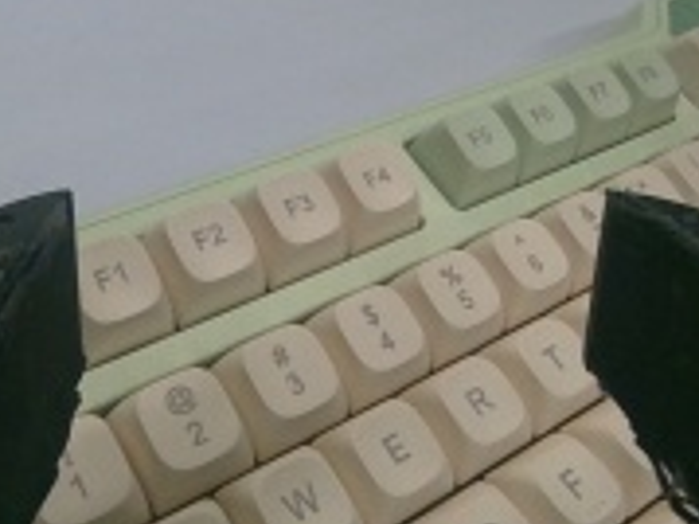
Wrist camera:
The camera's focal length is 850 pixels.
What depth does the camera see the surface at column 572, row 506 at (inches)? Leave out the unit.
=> 5.5
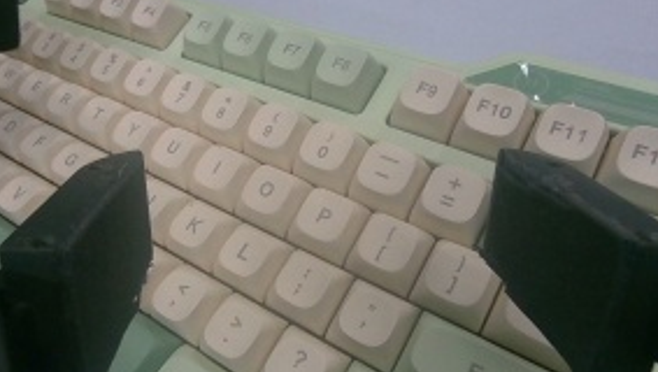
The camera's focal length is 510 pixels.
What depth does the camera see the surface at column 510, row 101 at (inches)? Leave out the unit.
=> 5.5
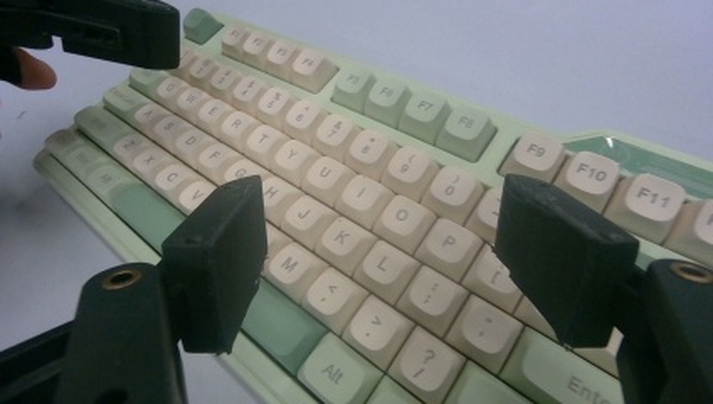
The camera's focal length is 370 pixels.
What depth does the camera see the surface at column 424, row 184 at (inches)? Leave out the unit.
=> 5.4
